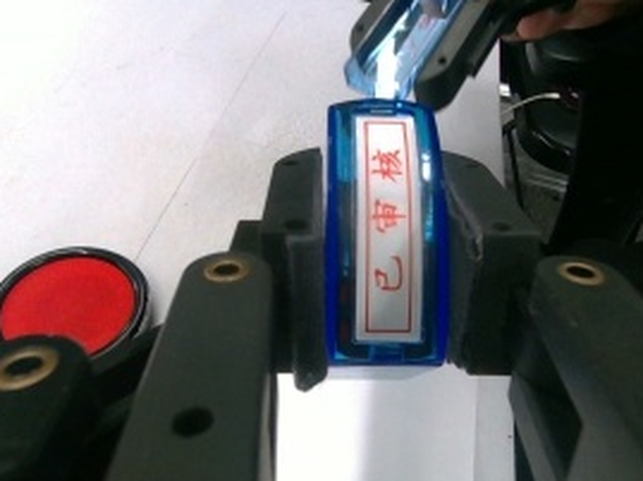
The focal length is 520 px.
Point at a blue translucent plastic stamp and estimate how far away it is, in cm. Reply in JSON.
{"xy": [386, 216], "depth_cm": 8.0}
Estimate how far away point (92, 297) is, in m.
0.236
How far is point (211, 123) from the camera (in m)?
0.347
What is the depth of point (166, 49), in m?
0.395
